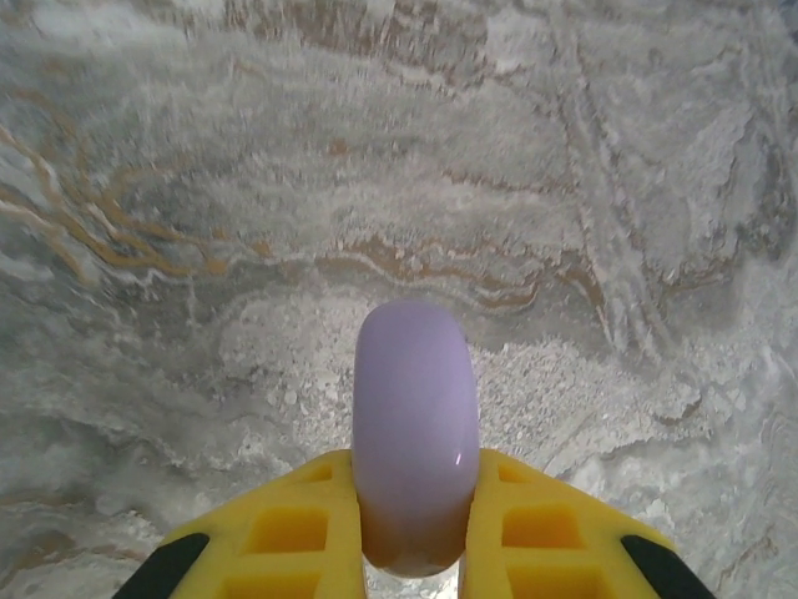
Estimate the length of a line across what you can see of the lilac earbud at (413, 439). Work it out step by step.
Actual size ≈ 1.8 cm
Endpoints: (353, 439), (478, 439)
Size in the image = 478 − 353 = 125 px
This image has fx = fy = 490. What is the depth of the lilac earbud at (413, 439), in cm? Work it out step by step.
Distance = focal length × actual size / size in the image = 490 × 1.8 / 125 = 7.1 cm
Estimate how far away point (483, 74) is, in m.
0.219
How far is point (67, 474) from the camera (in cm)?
11.7
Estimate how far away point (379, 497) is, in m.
0.066
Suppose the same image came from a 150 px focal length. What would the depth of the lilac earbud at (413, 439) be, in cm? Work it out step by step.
Distance = focal length × actual size / size in the image = 150 × 1.8 / 125 = 2.2 cm
